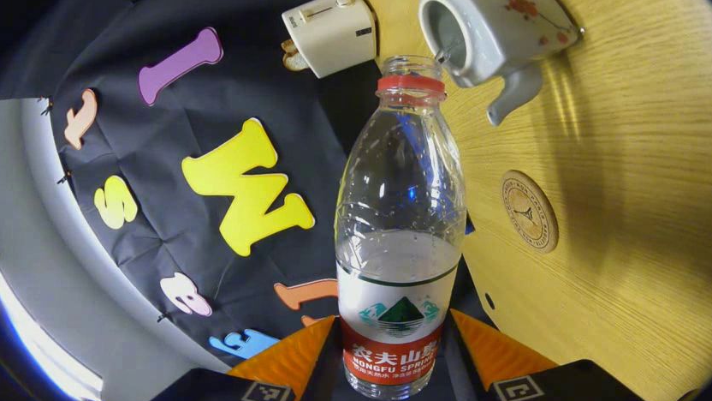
What is the depth value of the surface at (372, 305)? Roughly is fine. approximately 10 cm
If you measured from the camera, how much farther would the surface at (191, 94) be than the surface at (329, 375)? Roughly is fine. approximately 52 cm
Estimate depth: the surface at (422, 398). Roughly is fine. approximately 65 cm
